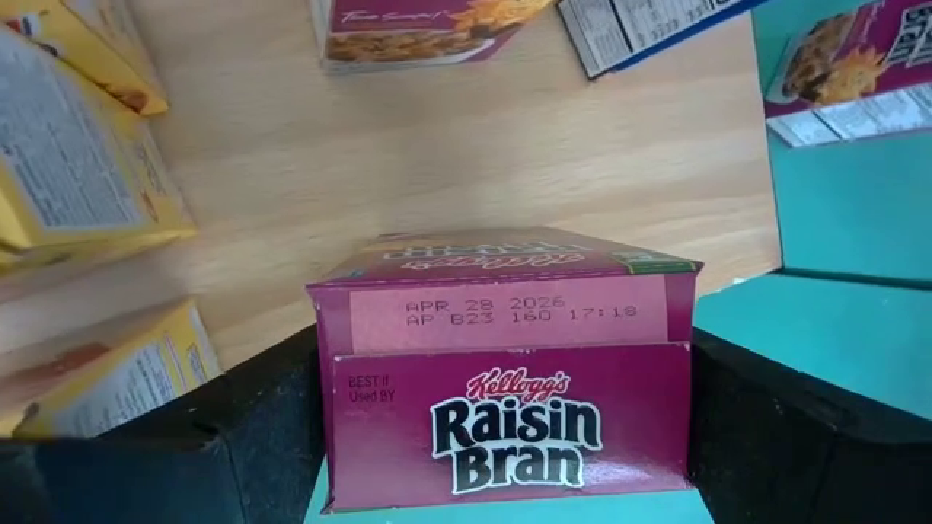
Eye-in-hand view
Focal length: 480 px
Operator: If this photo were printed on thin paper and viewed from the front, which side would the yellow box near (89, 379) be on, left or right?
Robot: left
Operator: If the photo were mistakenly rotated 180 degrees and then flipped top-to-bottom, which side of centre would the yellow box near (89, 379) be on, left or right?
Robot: right
